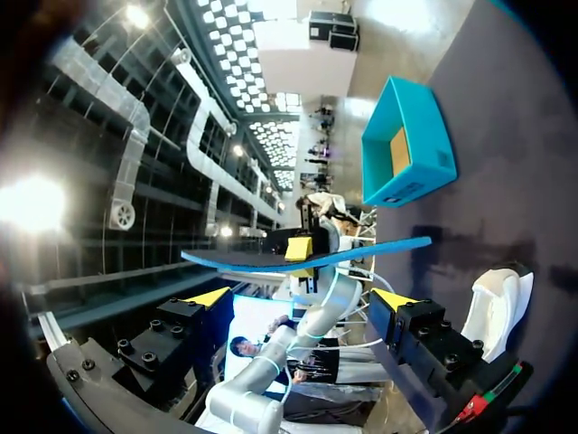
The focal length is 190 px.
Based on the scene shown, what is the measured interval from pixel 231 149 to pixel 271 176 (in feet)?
7.140

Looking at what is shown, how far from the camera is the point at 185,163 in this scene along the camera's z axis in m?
4.655

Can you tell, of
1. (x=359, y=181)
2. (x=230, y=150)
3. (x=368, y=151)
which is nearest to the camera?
(x=368, y=151)

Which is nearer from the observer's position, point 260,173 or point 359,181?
point 359,181

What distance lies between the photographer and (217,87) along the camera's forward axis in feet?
16.542

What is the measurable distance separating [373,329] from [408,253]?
1.448ft

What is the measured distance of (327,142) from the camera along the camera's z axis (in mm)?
7597

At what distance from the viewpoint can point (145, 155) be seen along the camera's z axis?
3189 mm

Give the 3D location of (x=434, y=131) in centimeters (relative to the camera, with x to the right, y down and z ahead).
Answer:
(32.2, -21.9, 33.9)

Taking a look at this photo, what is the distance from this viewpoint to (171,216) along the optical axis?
4.547 metres

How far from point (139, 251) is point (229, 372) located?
4.031m

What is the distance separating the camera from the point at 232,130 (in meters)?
6.599

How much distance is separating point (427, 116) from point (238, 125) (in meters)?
8.490

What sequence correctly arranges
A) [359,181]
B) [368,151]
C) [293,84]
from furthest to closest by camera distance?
[293,84], [359,181], [368,151]

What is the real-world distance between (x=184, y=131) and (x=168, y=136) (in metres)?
0.671

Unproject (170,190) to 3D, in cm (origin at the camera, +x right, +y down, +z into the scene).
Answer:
(-365.5, -88.8, 432.3)

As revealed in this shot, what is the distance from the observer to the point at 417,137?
334mm

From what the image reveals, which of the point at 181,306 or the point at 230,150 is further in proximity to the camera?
the point at 230,150

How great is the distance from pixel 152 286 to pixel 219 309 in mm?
5903

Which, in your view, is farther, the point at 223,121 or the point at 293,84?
the point at 223,121

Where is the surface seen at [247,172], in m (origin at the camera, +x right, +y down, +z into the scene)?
(-2.376, -2.207, 7.968)

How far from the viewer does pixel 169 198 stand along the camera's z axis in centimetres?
435.5

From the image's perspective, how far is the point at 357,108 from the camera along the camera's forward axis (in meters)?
3.797
